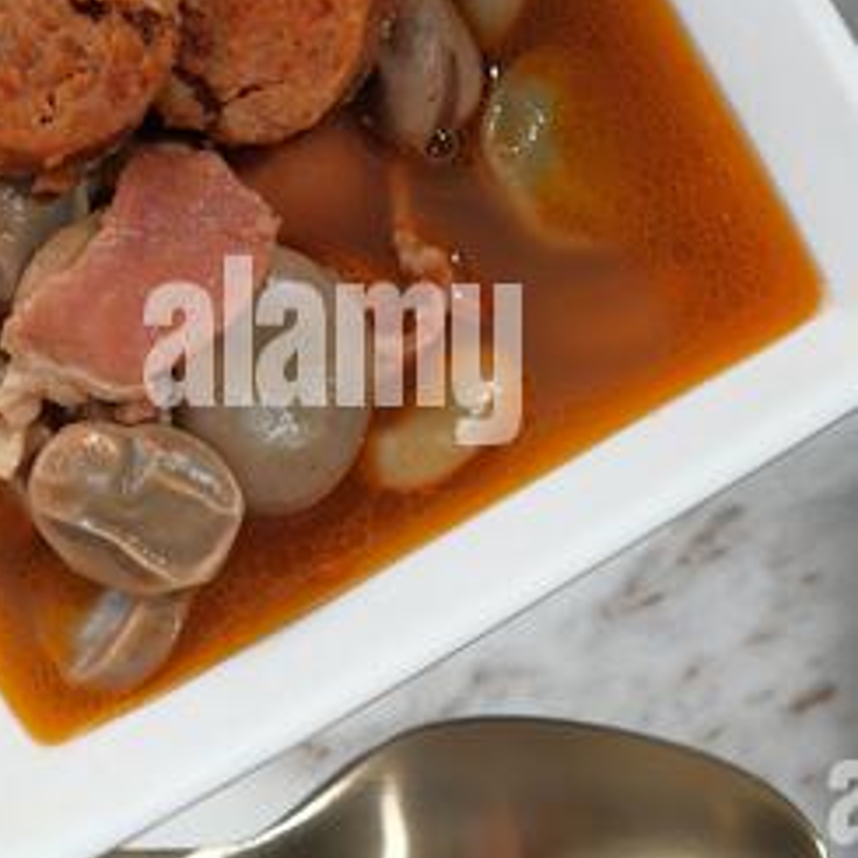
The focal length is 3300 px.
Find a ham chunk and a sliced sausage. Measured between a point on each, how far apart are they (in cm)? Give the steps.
Ham chunk: at (127, 271), depth ~ 34.0 cm
Sliced sausage: at (29, 36), depth ~ 33.6 cm
Gap in the image plane ~ 2.6 cm
Depth gap = 34.0 - 33.6 = 0.4 cm
Straight-line distance = sqrt(gap in the image plane**2 + depth gap**2) = sqrt(2.6**2 + 0.4**2) = 2.6 cm
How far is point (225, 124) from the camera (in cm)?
34.6
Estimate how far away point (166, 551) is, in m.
0.346
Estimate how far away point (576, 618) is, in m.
0.395
